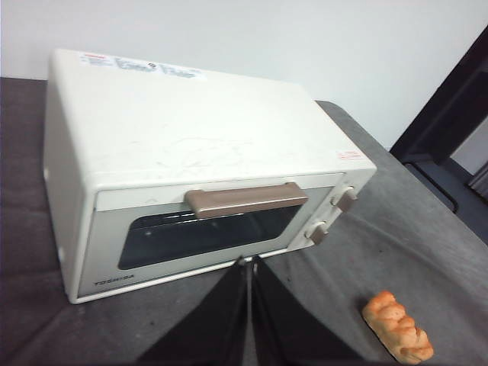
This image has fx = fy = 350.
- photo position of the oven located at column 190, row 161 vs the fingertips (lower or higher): higher
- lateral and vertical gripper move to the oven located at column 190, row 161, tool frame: 2.2 in to the left / 0.8 in down
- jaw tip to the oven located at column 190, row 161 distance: 8.2 in
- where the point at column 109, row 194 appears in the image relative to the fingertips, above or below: above
